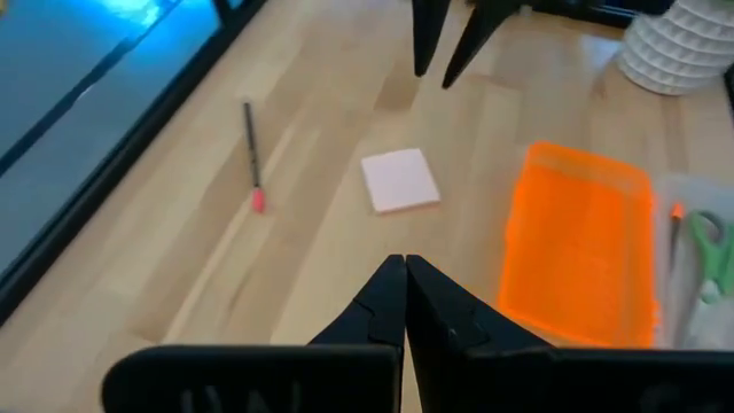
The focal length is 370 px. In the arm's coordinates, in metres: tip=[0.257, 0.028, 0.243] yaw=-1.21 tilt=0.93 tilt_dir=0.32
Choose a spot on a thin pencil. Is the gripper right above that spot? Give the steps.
Thin pencil: pixel (251, 149)
Going straight down, the gripper lands at: (367, 392)
Gap right in the picture ≈ -0.142 m
Gap up in the picture ≈ 0.266 m
Picture right, in the arm's axes = (cos(yaw), sin(yaw)) = (cos(-1.21), sin(-1.21)) = (0.353, -0.936)
Picture up, in the arm's axes = (-sin(yaw), cos(yaw)) = (0.936, 0.353)
Move = gap right × picture right + gap up × picture up = -0.142 × (0.353, -0.936) + 0.266 × (0.936, 0.353) = (0.199, 0.227) m
Target = tip + move = (0.257, 0.028) + (0.199, 0.227) = (0.456, 0.255) m
Length of the move = √(0.199² + 0.227²) = 0.302 m
Lined up (within 0.02 m)? 0.302 ≥ 0.02, so no
